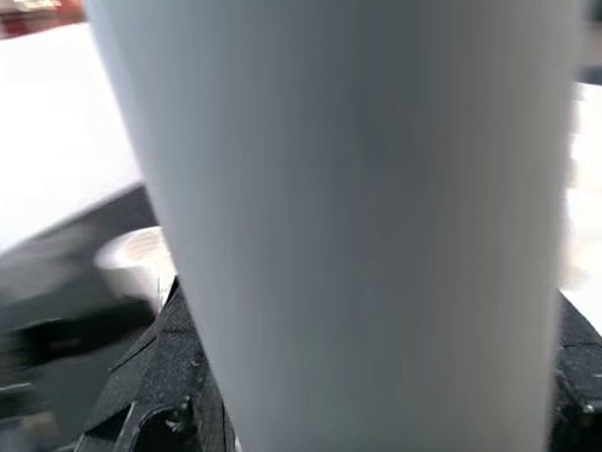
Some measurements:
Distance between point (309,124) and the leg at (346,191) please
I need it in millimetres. roughly 8 millimetres
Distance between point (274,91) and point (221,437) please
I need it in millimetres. roughly 49 millimetres
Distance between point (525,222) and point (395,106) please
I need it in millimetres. roughly 21 millimetres
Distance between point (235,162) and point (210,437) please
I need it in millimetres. roughly 39 millimetres
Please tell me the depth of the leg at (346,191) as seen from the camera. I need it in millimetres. It's about 50 millimetres away.
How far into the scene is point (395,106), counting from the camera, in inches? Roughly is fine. Roughly 2 inches from the viewpoint.
